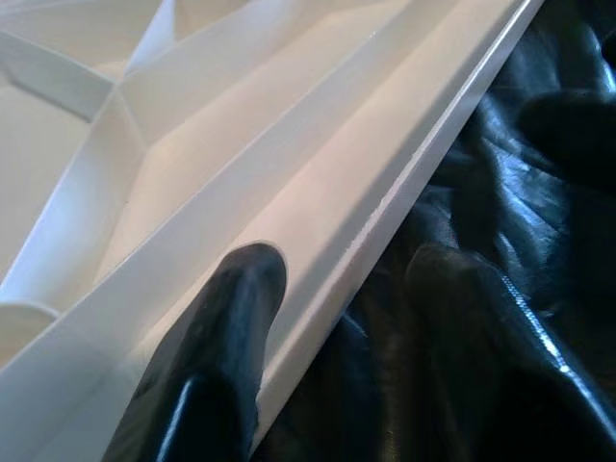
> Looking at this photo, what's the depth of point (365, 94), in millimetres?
Its depth is about 168 millimetres.
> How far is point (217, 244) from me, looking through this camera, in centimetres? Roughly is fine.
Estimated at 13 centimetres.
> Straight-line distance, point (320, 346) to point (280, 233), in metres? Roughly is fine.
~0.04 metres
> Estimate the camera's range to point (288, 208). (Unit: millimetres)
Estimated at 140 millimetres.
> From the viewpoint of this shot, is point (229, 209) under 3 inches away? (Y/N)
N
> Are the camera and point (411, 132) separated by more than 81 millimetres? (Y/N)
Y
